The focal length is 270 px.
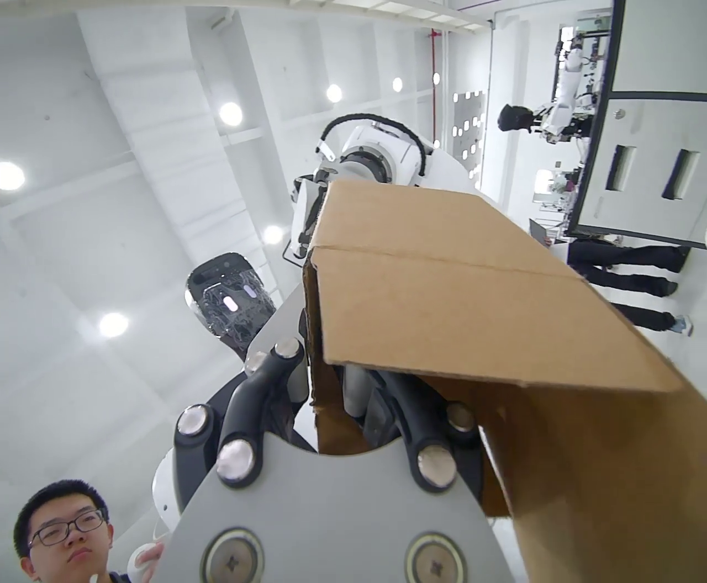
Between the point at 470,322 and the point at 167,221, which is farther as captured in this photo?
the point at 167,221

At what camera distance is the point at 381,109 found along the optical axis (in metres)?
5.193

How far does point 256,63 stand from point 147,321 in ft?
12.070

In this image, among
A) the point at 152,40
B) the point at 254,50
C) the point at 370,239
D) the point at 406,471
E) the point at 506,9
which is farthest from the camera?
the point at 506,9

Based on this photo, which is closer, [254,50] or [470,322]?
[470,322]

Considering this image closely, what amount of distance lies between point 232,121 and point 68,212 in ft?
7.270

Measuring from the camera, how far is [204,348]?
11.907ft

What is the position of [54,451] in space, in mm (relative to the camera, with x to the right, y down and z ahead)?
(-3011, 1791, 2610)

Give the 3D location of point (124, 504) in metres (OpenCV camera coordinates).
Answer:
(-2.728, 2.844, 3.202)

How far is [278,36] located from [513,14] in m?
4.816

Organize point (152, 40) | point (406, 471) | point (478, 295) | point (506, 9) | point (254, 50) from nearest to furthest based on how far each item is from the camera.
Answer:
1. point (406, 471)
2. point (478, 295)
3. point (152, 40)
4. point (254, 50)
5. point (506, 9)

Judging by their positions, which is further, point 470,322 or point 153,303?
point 153,303

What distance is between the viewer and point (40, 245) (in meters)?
2.281

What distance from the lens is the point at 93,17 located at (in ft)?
7.086

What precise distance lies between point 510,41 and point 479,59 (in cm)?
69.1

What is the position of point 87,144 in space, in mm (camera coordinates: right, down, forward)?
(-2403, -1350, 2428)

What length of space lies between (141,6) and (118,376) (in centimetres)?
394.1

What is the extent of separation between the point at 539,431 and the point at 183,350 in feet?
13.122

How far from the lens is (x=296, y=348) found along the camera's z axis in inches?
3.61

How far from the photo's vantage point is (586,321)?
0.074 meters

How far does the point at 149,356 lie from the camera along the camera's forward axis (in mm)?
3141

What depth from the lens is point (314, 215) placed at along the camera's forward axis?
24.6cm

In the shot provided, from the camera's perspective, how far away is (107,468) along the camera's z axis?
3.006 meters
